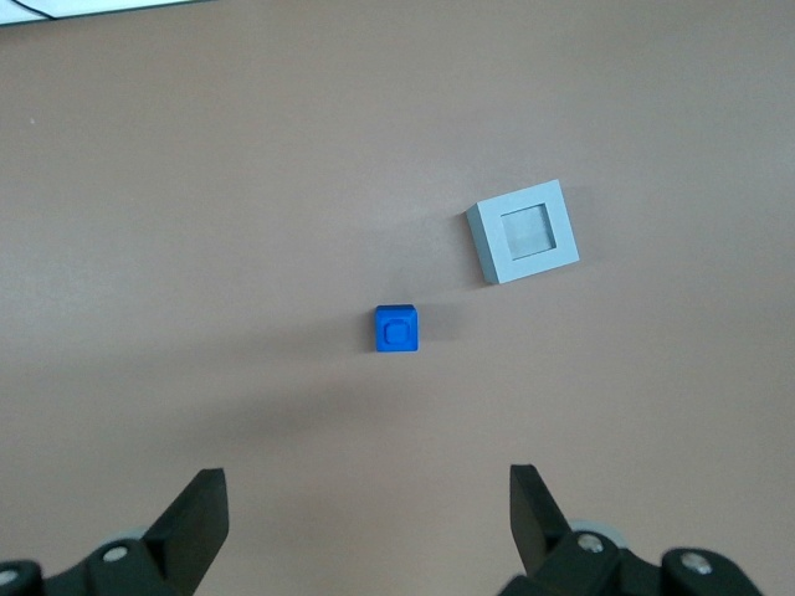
1. depth from camera for the light blue cube
Tell me briefly.
51.8 cm, roughly.
2. depth from camera for the small bright-blue plastic block
Tell me briefly.
51.5 cm, roughly.
3. left or right of the gripper, the light blue cube? Tell me briefly.
The light blue cube? right.
4. How much higher or lower than the tool line is the light blue cube, as seen by the wrist camera? Tell me briefly.
7.9 cm up relative to the gripper axis.
